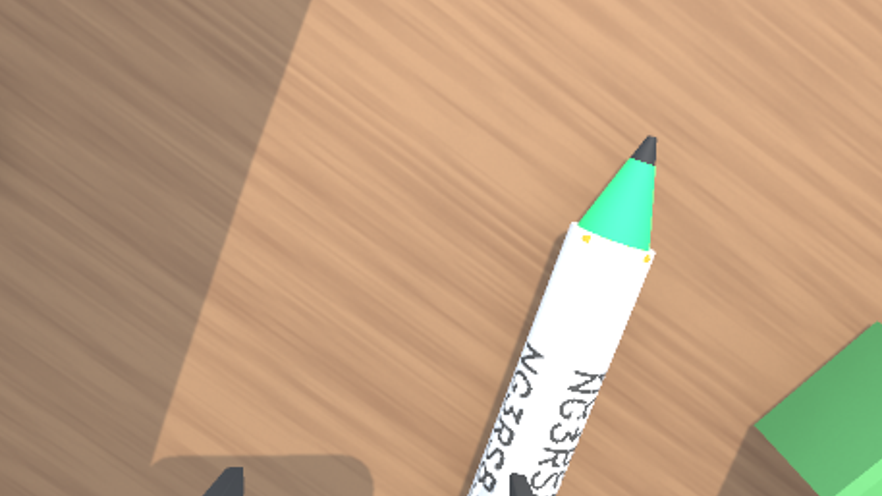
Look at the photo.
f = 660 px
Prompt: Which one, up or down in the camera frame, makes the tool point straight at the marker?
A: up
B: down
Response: A

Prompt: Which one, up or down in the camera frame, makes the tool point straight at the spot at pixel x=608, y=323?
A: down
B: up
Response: B

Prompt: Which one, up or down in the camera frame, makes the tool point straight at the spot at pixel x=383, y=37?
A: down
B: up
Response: B

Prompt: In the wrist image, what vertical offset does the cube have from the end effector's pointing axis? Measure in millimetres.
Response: 9 mm up

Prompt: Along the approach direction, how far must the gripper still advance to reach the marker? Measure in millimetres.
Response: 9 mm

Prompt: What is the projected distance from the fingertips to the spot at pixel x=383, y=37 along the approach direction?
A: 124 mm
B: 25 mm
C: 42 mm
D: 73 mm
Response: B

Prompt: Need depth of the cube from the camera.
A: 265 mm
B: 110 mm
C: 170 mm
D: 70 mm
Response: B

